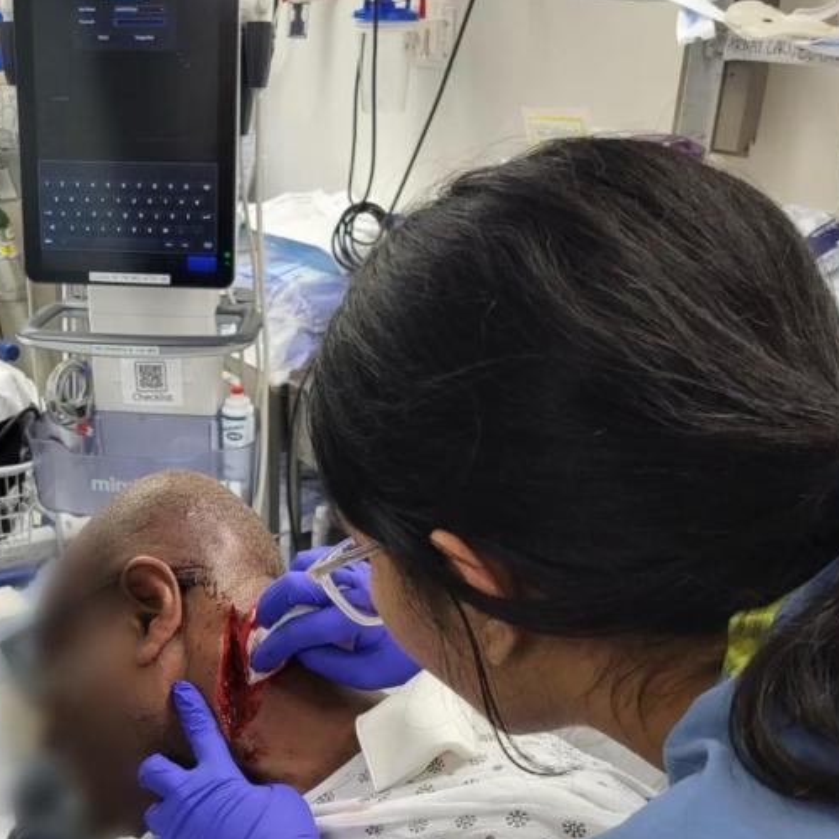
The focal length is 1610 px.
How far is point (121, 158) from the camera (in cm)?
181.7
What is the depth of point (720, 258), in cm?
98.4
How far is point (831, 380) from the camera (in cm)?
98.1
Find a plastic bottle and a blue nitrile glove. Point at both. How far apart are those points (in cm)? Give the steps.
Plastic bottle: at (236, 437), depth: about 196.9 cm
Blue nitrile glove: at (229, 824), depth: about 121.3 cm
Gap across the image: about 37.6 cm
Depth gap = 196.9 - 121.3 = 75.6 cm
Total distance = sqrt(gap across the image^2 + depth gap^2) = sqrt(37.6^2 + 75.6^2) = 84.4 cm
